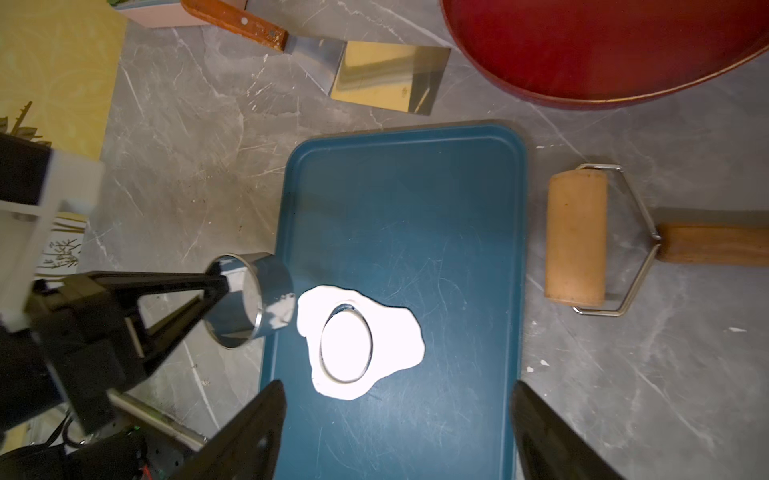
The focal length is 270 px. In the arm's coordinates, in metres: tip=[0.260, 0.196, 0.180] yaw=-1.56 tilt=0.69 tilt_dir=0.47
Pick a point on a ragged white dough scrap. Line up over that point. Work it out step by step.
Ragged white dough scrap: at (393, 344)
Spot straight below the gripper: (456, 325)
Offset right in the image ≈ -0.060 m
Offset up in the image ≈ -0.019 m
Image right, in the arm's axes = (cos(yaw), sin(yaw)) = (cos(-1.56), sin(-1.56)) = (0.011, -1.000)
Image up, in the arm's axes = (-sin(yaw), cos(yaw)) = (1.000, 0.011)
Move = offset right × image right + offset up × image up = -0.060 × (0.011, -1.000) + (-0.019) × (1.000, 0.011) = (-0.020, 0.060) m
Goal = tip + move = (0.260, 0.196) + (-0.020, 0.060) = (0.240, 0.256) m
Distance to move = √((-0.020)² + 0.060²) = 0.063 m
Lined up to begin with (within 0.02 m)? 0.063 ≥ 0.02, so no
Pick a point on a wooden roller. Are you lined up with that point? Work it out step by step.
Wooden roller: at (578, 195)
Spot straight below the gripper: (456, 325)
Offset right in the image ≈ 0.096 m
Offset up in the image ≈ 0.098 m
Image right, in the arm's axes = (cos(yaw), sin(yaw)) = (cos(-1.56), sin(-1.56)) = (0.011, -1.000)
Image up, in the arm's axes = (-sin(yaw), cos(yaw)) = (1.000, 0.011)
Move = offset right × image right + offset up × image up = 0.096 × (0.011, -1.000) + 0.098 × (1.000, 0.011) = (0.099, -0.095) m
Goal = tip + move = (0.260, 0.196) + (0.099, -0.095) = (0.359, 0.101) m
Distance to move = √(0.099² + (-0.095)²) = 0.137 m
Lined up (within 0.02 m)? 0.137 ≥ 0.02, so no
